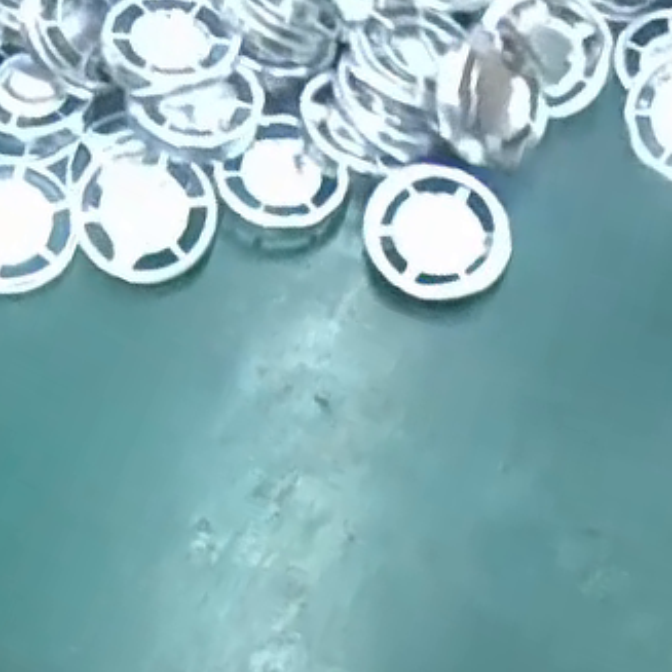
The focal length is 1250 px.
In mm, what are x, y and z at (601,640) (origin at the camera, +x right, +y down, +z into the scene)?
(65, 75, 322)

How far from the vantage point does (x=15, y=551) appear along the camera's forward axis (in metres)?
0.325

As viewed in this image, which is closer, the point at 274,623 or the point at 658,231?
the point at 274,623

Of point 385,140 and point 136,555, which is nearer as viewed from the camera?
point 136,555

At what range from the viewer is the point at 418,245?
0.354m

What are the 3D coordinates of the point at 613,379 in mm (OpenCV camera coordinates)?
(76, 12, 351)

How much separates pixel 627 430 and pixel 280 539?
0.099 meters

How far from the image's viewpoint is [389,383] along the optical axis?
1.138 ft

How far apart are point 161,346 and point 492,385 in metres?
0.092

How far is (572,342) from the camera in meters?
0.355

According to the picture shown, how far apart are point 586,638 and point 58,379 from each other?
15.4 cm

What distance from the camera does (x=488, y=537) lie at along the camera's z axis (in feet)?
1.084

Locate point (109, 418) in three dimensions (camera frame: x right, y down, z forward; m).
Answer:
(-0.061, 0.022, 0.340)

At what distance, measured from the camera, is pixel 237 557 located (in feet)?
1.068

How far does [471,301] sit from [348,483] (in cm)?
6.4

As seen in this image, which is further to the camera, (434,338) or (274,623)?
(434,338)

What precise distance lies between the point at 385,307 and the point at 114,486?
0.090 metres

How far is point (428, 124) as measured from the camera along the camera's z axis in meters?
0.357

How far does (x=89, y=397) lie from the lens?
0.342 metres

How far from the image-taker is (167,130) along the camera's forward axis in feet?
1.133
